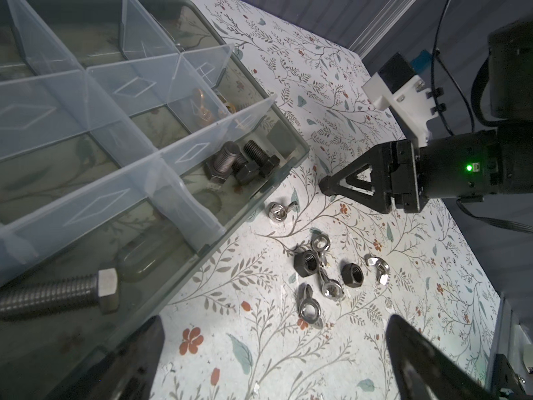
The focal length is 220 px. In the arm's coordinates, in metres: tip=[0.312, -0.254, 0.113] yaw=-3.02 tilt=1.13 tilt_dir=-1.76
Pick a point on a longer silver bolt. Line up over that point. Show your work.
Longer silver bolt: at (58, 294)
Spot straight below the gripper: (204, 337)
Error right in the picture ~ -0.087 m
Error up in the picture ~ 0.016 m
Picture right, in the arm's axes = (cos(yaw), sin(yaw)) = (cos(-3.02), sin(-3.02)) = (-0.993, -0.121)
Picture up, in the arm's axes = (-sin(yaw), cos(yaw)) = (0.121, -0.993)
Move = error right * picture right + error up * picture up = -0.087 * (-0.993, -0.121) + 0.016 * (0.121, -0.993) = (0.088, -0.005) m
Goal = tip + move = (0.312, -0.254) + (0.088, -0.005) = (0.400, -0.259) m
Distance to move = sqrt(0.088**2 + (-0.005)**2) = 0.088 m
Lined up already (within 0.02 m)? 0.088 >= 0.02, so no
